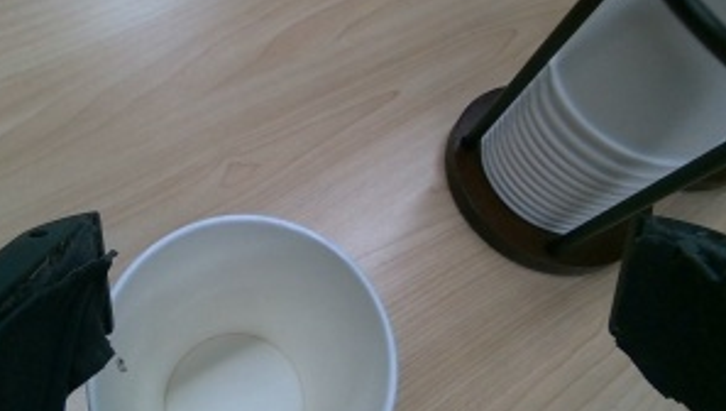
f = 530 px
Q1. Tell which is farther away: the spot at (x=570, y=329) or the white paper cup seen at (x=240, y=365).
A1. spot at (x=570, y=329)

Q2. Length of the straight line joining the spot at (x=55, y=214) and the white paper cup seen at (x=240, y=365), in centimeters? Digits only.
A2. 10.5

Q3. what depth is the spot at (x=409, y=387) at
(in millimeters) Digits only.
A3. 222

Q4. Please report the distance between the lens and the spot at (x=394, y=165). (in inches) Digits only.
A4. 10.8

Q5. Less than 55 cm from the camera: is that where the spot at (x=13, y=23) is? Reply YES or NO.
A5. YES.

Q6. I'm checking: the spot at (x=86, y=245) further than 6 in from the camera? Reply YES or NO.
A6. NO.

